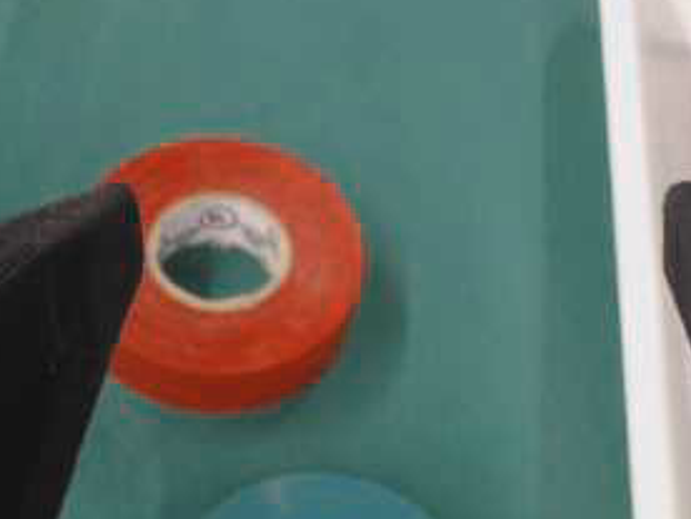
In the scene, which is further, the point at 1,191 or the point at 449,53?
the point at 449,53

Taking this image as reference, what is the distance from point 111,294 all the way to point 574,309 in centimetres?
28.7

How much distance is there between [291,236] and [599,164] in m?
0.10

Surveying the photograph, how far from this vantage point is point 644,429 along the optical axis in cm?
36.8

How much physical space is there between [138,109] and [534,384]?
0.13m

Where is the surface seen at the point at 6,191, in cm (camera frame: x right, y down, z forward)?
(-8.6, -1.7, 41.8)

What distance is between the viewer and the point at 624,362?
15.01 inches

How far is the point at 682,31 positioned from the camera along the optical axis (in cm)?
48.0

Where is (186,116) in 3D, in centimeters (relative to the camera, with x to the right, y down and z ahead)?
(-4.3, -3.9, 44.2)

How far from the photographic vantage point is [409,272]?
1.389ft

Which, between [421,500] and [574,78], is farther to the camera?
[574,78]

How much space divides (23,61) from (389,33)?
0.341 ft

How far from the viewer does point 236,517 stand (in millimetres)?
361

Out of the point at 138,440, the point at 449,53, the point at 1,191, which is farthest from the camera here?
the point at 449,53

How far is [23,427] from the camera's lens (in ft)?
0.44

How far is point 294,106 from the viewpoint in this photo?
449mm

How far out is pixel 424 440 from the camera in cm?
39.6

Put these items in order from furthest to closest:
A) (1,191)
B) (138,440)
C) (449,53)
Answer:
1. (449,53)
2. (1,191)
3. (138,440)

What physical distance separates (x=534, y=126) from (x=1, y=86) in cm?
14.7

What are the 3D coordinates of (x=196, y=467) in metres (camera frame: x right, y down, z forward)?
(-0.034, 0.048, 0.383)

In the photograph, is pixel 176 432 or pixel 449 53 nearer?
pixel 176 432

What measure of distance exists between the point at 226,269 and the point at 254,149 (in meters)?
0.03

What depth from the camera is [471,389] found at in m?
0.41
